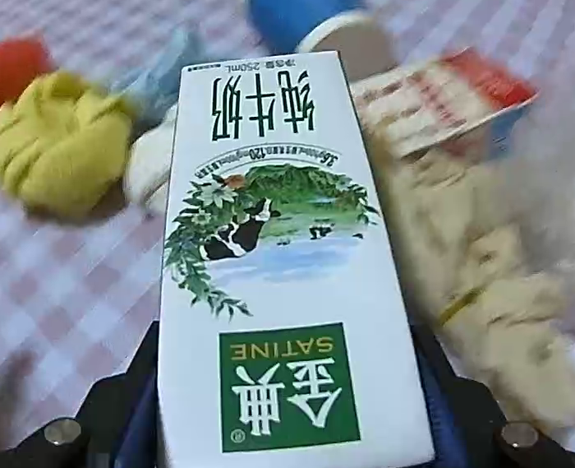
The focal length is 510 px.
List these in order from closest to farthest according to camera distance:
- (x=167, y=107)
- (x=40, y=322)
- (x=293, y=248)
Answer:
(x=293, y=248) < (x=40, y=322) < (x=167, y=107)

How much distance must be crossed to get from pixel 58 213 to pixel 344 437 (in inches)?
7.78

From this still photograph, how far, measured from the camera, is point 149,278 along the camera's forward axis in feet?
0.682

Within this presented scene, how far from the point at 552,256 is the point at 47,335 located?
20.1 cm

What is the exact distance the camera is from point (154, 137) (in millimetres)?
224

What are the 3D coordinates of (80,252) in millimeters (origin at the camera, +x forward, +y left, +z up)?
(219, 95, -9)

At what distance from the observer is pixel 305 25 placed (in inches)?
9.22

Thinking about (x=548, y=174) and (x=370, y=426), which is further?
(x=548, y=174)

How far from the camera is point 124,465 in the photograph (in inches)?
2.90

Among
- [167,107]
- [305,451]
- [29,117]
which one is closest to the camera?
[305,451]

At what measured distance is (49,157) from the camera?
20.5cm

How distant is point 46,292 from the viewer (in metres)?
0.206

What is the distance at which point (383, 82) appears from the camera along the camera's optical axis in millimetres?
219

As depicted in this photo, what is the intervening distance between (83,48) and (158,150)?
0.570 ft

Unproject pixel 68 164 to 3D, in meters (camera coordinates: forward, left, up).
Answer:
(0.207, 0.097, 0.030)

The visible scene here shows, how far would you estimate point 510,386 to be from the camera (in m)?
0.129

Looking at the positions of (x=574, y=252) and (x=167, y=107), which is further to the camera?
(x=167, y=107)

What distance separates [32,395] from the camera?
0.577 ft

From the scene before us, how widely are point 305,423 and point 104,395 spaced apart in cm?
3.9

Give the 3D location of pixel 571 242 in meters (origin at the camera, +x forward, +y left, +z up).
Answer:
(0.158, -0.100, -0.004)

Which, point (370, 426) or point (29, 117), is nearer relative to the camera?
point (370, 426)

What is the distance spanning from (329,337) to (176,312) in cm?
3.3

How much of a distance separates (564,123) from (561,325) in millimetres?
78
